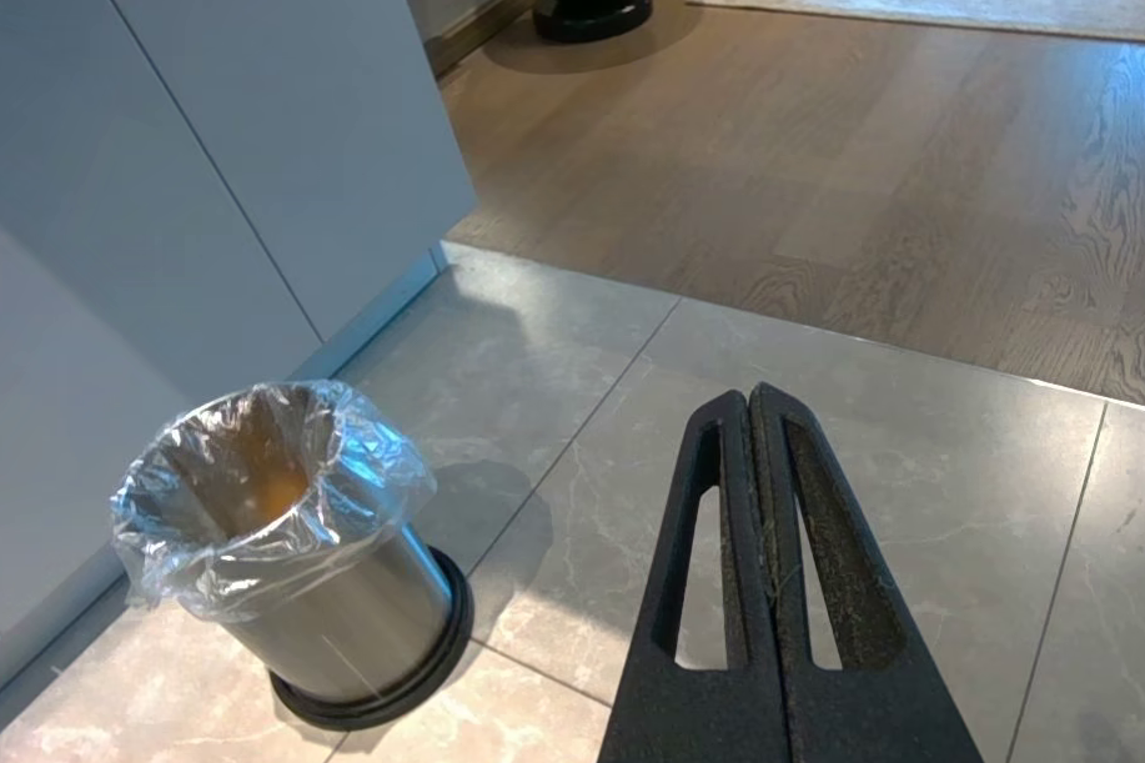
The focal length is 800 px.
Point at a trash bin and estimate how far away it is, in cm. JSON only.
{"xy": [282, 545], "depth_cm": 62.4}
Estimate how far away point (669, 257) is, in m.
1.253
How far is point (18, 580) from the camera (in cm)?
83.1
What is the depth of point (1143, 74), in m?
1.421
